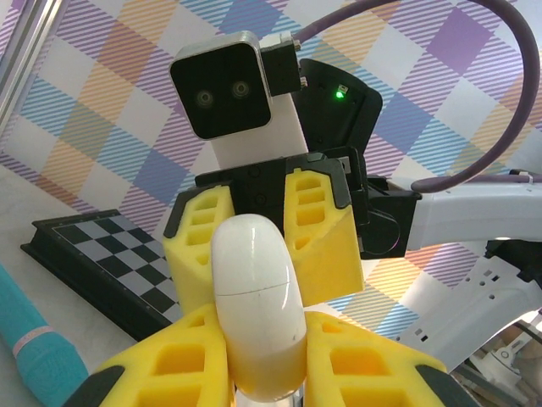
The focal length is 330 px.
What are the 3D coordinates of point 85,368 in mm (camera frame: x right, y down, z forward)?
(-171, 155, 312)

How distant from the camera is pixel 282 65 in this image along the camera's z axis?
0.515ft

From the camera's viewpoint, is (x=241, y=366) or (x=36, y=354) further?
(x=36, y=354)

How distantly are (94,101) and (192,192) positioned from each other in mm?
622

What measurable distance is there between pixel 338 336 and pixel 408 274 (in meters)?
0.702

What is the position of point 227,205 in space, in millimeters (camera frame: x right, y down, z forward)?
(-17, 0, 147)

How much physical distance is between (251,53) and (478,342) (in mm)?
387

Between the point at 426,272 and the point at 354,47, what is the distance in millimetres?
479

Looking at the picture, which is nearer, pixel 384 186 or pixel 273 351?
pixel 273 351

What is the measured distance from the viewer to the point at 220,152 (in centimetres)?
17.4

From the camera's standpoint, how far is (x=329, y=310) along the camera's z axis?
72.5cm

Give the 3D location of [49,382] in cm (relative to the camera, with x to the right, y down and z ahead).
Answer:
(-19.0, 15.6, 28.9)

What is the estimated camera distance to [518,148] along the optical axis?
2.119 ft

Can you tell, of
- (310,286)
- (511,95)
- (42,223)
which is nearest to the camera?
(310,286)

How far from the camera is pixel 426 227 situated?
285mm

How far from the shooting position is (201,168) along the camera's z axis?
2.229 ft

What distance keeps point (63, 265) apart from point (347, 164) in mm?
426

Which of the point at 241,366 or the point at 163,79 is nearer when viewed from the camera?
the point at 241,366

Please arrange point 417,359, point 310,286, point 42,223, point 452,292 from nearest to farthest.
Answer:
point 417,359, point 310,286, point 452,292, point 42,223

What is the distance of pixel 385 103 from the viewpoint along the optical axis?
0.639 metres

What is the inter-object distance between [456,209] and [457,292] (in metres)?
0.147

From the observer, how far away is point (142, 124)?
2.189ft

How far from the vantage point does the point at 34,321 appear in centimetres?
32.7
